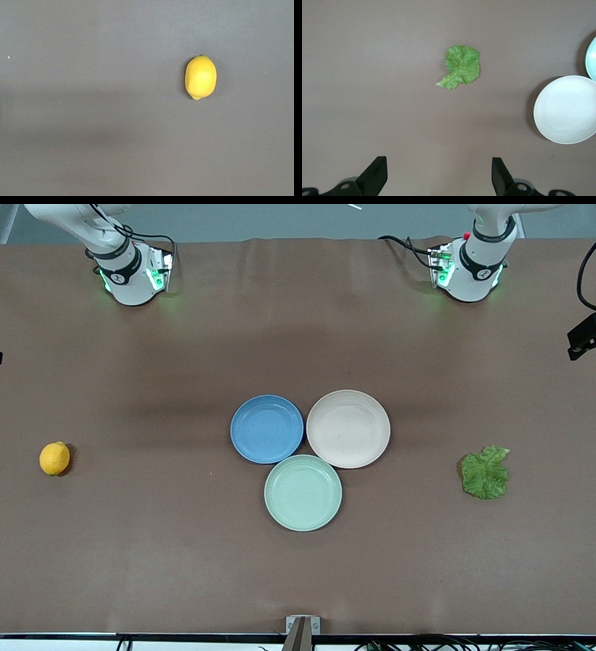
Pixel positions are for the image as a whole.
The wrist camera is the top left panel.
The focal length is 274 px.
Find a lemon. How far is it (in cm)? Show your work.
Location: (200, 77)
Opposite edges: (200, 55), (200, 99)
Apparent size = 99 - 55 = 44 px
Real size ≈ 8.6 cm
Depth = focal length · real size / apparent size = 274 · 8.6 / 44 = 53.6 cm
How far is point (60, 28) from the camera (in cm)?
57.2
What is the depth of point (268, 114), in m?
0.605
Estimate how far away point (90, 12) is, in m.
0.564
